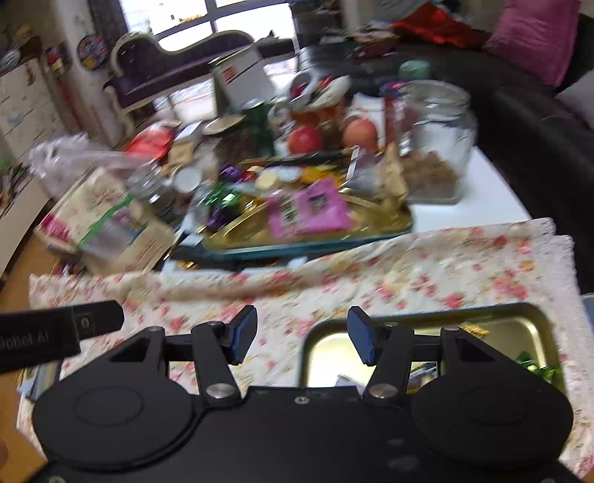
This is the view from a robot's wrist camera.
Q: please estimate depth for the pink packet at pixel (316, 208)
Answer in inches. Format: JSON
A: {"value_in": 14.4}
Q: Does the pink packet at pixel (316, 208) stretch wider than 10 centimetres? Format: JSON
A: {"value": false}
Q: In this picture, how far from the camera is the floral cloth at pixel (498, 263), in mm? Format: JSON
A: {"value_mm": 328}
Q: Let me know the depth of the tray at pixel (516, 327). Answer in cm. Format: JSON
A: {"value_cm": 26.0}
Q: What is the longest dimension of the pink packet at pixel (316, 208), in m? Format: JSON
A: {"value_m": 0.107}
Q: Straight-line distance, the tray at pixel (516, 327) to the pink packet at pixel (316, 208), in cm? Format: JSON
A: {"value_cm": 31.2}
